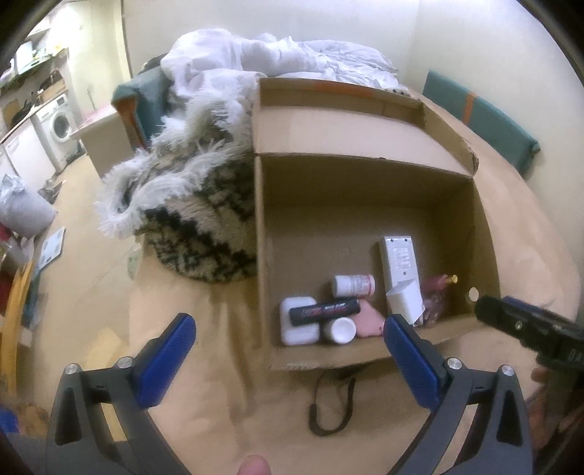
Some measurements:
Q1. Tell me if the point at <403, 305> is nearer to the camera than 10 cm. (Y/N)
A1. N

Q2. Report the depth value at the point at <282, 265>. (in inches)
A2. 10.7 in

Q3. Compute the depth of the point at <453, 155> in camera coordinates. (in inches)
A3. 9.8 in

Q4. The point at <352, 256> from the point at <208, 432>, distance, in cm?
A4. 27.4 cm

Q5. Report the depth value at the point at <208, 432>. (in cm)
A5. 16.8 cm

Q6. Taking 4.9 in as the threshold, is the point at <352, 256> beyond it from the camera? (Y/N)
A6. Y

